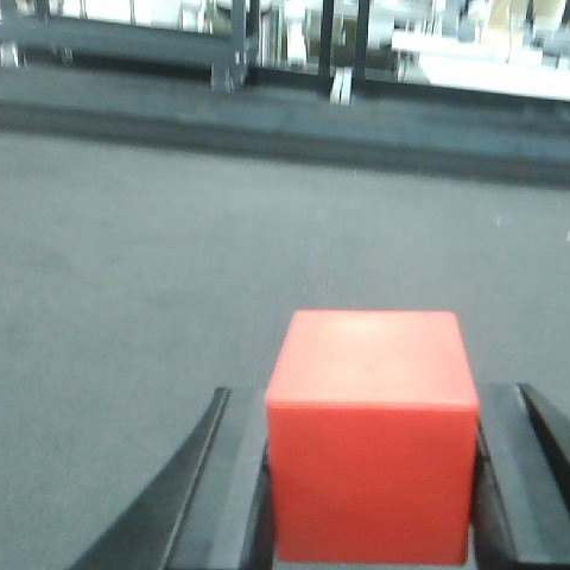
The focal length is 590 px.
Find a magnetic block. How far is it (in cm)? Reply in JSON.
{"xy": [372, 403], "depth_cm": 8.8}
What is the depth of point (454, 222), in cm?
79.7
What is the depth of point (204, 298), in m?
0.568
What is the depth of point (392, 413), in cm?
8.9
